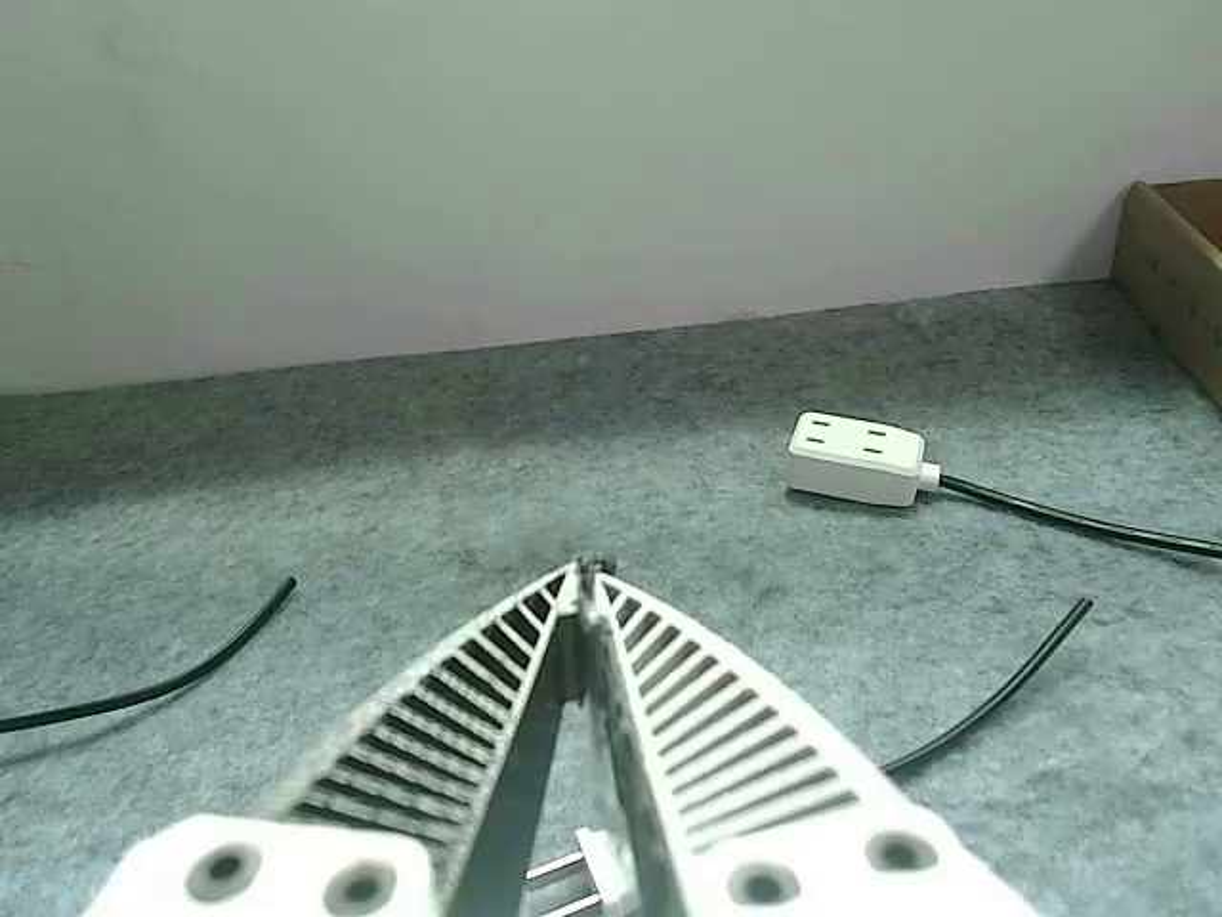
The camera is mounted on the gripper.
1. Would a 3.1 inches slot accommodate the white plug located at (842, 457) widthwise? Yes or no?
Yes.
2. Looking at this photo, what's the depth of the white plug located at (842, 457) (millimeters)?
It's 324 millimeters away.
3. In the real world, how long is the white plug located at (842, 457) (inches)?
Best guess, 2 inches.
